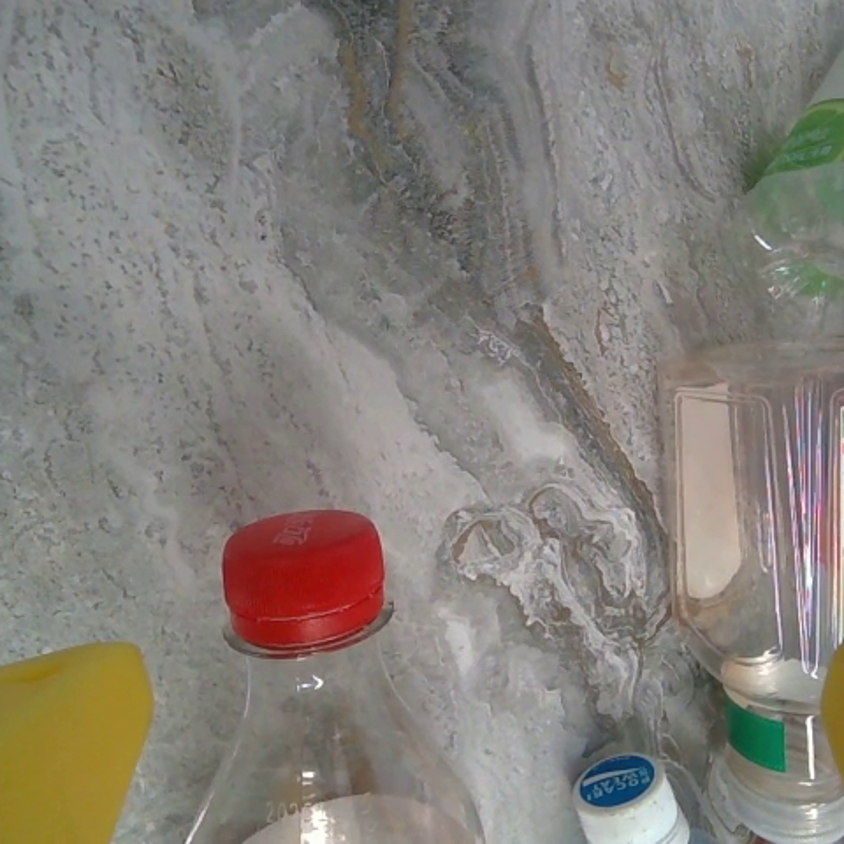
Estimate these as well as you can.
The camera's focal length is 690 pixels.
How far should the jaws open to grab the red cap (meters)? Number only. 0.029
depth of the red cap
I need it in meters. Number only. 0.122
